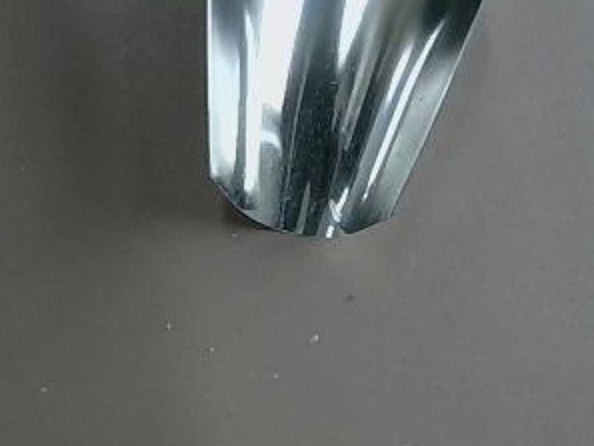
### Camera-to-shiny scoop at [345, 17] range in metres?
0.338m

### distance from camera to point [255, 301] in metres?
0.353m

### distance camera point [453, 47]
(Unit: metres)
0.333m

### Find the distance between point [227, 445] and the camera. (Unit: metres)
0.348m

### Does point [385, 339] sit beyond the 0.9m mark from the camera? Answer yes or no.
No

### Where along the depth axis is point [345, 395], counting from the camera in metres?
0.349m

